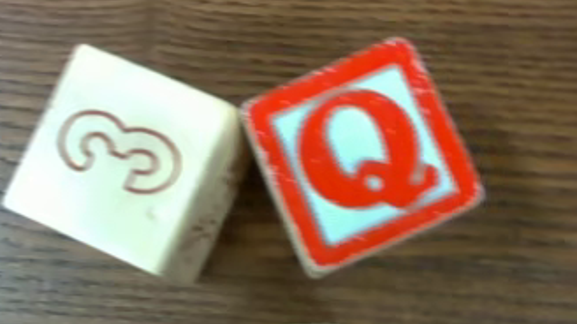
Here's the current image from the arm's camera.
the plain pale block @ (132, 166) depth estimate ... 0.091 meters.
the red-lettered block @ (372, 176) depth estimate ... 0.090 meters.
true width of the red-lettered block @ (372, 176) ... 0.030 meters.
